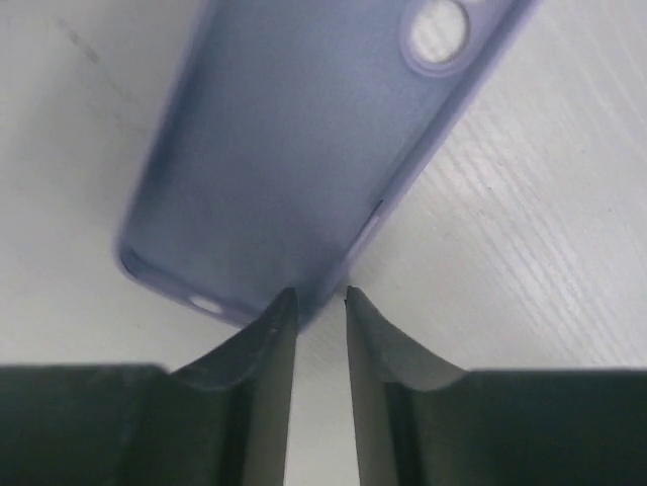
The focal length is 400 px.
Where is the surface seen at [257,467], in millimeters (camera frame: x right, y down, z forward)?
(-12, 39, 70)

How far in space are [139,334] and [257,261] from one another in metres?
0.064

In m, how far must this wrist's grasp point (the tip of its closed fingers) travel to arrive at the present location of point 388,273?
0.027

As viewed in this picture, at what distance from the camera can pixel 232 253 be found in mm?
144

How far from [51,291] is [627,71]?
21.4 centimetres

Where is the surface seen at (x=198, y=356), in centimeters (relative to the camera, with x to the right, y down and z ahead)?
(-5.4, 4.7, 16.9)

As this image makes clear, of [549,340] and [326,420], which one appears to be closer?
[549,340]

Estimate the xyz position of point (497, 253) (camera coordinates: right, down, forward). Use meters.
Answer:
(0.065, 0.002, 0.147)

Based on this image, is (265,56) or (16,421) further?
(265,56)

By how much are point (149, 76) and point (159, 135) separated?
1.7 centimetres

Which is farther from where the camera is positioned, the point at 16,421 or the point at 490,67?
the point at 490,67

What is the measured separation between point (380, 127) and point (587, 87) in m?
0.065

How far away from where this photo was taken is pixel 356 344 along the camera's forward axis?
104 mm

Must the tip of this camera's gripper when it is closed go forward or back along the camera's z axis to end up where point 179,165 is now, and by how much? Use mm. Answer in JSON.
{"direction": "back", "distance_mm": 20}

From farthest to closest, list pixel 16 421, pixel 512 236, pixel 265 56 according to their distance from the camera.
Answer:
pixel 512 236 > pixel 265 56 > pixel 16 421

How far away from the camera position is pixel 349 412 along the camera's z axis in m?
0.187

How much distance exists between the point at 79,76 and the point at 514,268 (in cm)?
16.2

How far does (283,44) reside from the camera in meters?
0.113

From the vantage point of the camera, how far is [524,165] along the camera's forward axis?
0.432ft

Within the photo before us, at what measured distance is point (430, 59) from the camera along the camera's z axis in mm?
116

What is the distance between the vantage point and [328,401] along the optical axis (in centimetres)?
18.3

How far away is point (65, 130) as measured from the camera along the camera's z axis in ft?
0.409

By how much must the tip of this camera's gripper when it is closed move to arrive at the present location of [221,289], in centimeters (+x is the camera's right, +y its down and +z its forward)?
(-3.8, -0.2, 0.2)

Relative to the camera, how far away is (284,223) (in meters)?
0.138

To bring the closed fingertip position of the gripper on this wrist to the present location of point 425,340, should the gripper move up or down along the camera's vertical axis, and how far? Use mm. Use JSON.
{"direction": "down", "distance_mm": 21}

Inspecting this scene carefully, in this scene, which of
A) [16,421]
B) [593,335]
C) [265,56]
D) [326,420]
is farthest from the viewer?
[326,420]
